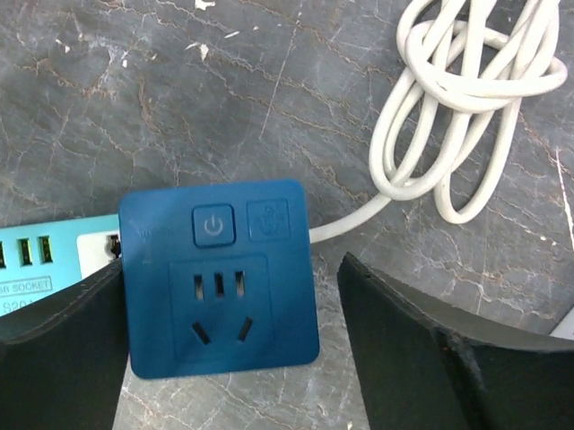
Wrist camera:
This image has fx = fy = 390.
[request] Counting items across the picture from one side, which side, right or left, should you count from for the dark blue plug block located at [218, 262] to be counted after the teal power strip?
[reply] Left
[request] If the two objects were slid sideways until they lined up along the camera's line of sight, which would be blocked from view, the teal power strip or the dark blue plug block located at [218, 262]?
[reply] The teal power strip
[request] If the arm must stay on the far side of the teal power strip from the dark blue plug block located at [218, 262], which side of the teal power strip should it be on, left or right?
[reply] Left
[request] With fake shallow focus locked on the nearest part of the scene, which of the dark blue plug block located at [218, 262] or the teal power strip would look softer?
[reply] The teal power strip
